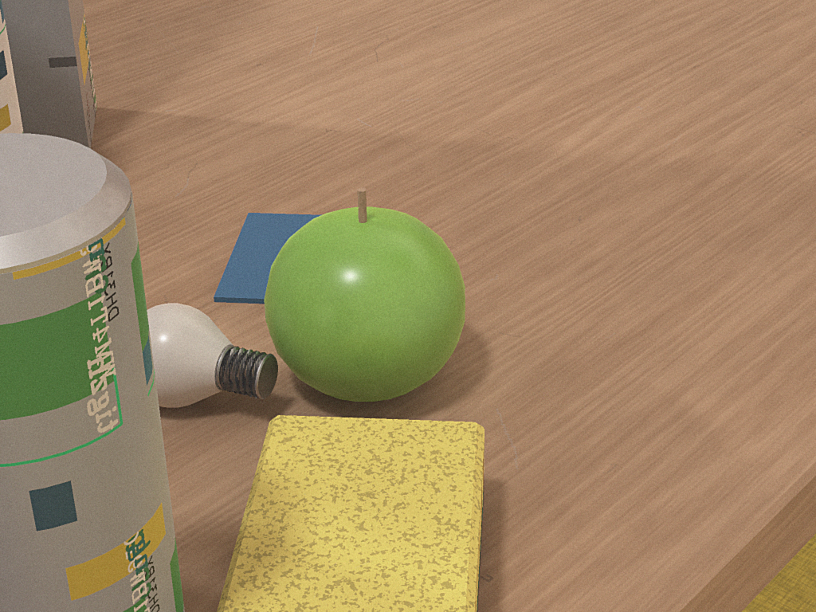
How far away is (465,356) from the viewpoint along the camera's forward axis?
45.4 centimetres

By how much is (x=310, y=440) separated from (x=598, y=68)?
34.7 centimetres

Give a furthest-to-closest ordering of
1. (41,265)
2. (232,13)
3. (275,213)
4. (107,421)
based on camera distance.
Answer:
(232,13)
(275,213)
(107,421)
(41,265)

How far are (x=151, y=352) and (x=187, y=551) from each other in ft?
0.355

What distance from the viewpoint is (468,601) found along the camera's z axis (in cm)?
32.0

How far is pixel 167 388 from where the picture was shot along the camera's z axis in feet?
1.363

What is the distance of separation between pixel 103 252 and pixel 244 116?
375mm

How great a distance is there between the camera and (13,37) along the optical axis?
55.9cm

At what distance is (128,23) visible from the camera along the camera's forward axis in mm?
726

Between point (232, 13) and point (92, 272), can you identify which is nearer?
point (92, 272)

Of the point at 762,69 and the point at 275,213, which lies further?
the point at 762,69

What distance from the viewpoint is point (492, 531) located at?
381 mm

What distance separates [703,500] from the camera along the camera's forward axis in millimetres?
391

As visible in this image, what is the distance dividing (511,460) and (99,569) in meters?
0.156

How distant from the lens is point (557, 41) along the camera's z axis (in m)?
0.695

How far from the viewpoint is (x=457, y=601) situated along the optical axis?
1.047 ft

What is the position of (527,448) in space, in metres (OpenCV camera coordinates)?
(0.035, 0.041, 0.412)

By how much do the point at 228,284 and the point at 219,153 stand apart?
0.373 ft

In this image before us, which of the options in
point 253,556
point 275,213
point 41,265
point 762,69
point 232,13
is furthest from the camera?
point 232,13

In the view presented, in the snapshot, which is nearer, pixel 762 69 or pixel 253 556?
pixel 253 556

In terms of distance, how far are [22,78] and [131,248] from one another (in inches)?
12.99

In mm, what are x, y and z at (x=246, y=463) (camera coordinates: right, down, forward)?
(-46, 45, 408)

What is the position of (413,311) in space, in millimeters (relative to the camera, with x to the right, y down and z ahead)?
(1, 1, 403)
